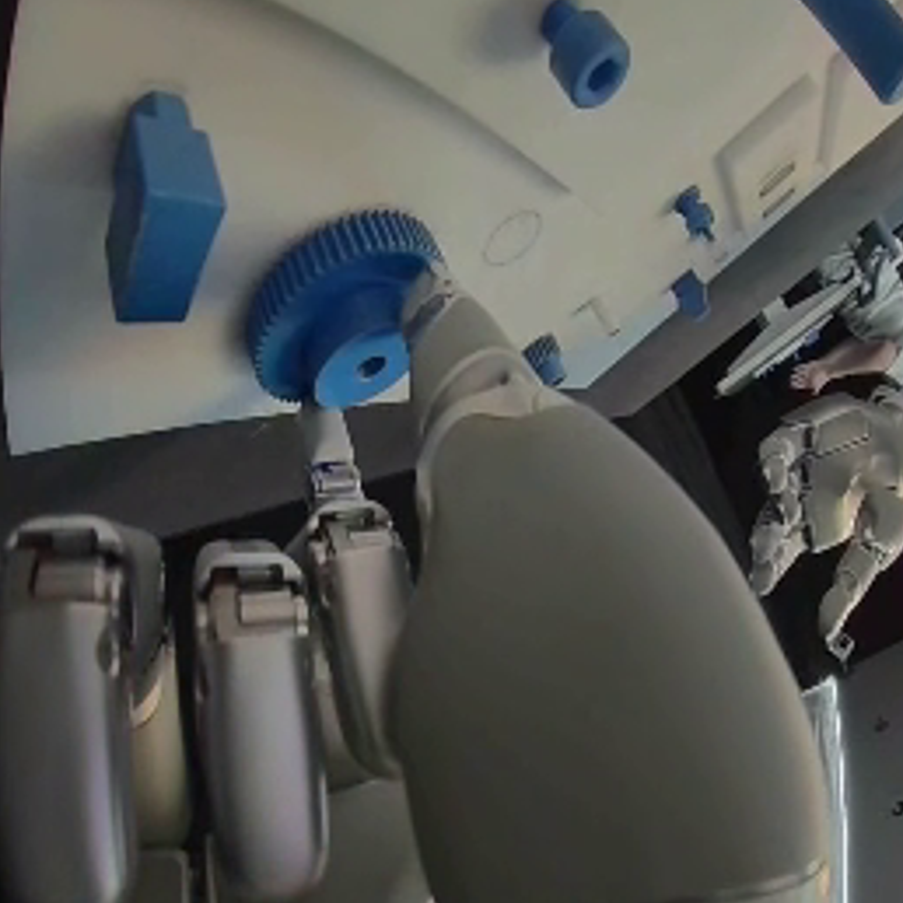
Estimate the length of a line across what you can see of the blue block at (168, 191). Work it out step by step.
True size ≈ 3.1 cm
Edge pixels: (154, 323), (179, 100)
Size in the image = sqrt((179 - 154)^2 + (323 - 100)^2) = 224 px
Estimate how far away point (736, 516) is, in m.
2.22
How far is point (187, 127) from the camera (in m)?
0.06
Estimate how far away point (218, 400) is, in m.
0.15
